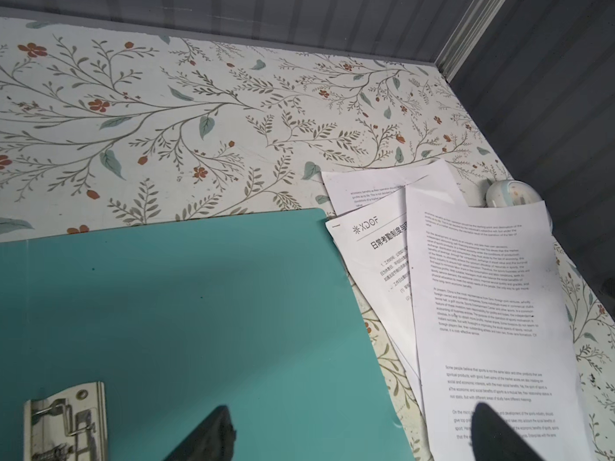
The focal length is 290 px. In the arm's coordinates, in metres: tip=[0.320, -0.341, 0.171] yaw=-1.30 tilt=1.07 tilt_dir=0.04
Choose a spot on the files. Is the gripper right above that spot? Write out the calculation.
Files: at (489, 309)
Going straight down, the gripper lands at: (268, 440)
Offset right in the picture ~ 0.249 m
Offset up in the picture ~ 0.130 m
Picture right, in the arm's axes = (cos(yaw), sin(yaw)) = (cos(-1.30), sin(-1.30)) = (0.267, -0.964)
Picture up, in the arm's axes = (-sin(yaw), cos(yaw)) = (0.964, 0.267)
Move = offset right * picture right + offset up * picture up = 0.249 * (0.267, -0.964) + 0.130 * (0.964, 0.267) = (0.192, -0.205) m
Goal = tip + move = (0.320, -0.341) + (0.192, -0.205) = (0.512, -0.546) m
Length of the move = sqrt(0.192**2 + (-0.205)**2) = 0.281 m
Lined up (within 0.02 m)? 0.281 >= 0.02, so no
